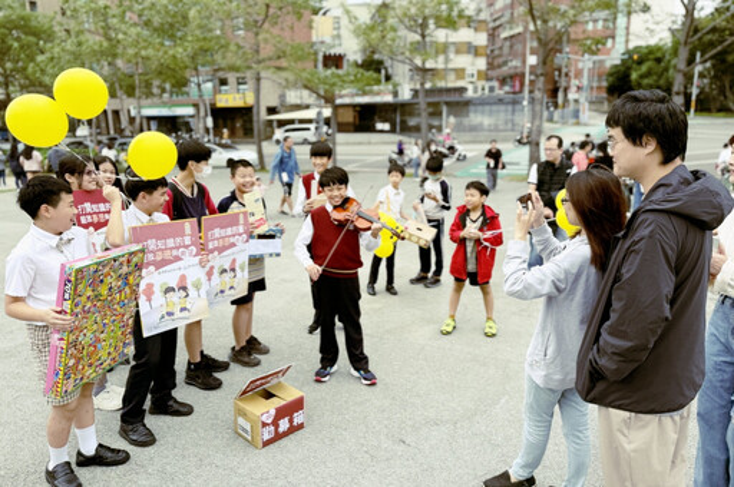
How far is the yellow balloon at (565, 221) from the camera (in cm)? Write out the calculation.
Endpoints: (556, 211), (575, 235)
Real size ≈ 18.8 cm
Size in the image = sqrt((575 - 556)^2 + (235 - 211)^2) = 31 px
Focal length ≈ 510 px
Distance = focal length * real size / size in the image = 510 * 18.8 / 31 = 309.3 cm
